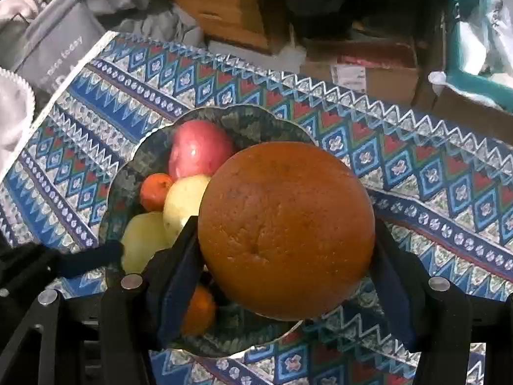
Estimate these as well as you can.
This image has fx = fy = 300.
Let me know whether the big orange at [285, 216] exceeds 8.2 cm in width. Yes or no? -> No
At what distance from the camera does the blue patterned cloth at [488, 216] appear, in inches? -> 9.7 in
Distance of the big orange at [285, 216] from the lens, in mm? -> 84 mm
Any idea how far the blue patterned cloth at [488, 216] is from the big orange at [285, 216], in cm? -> 26.2 cm
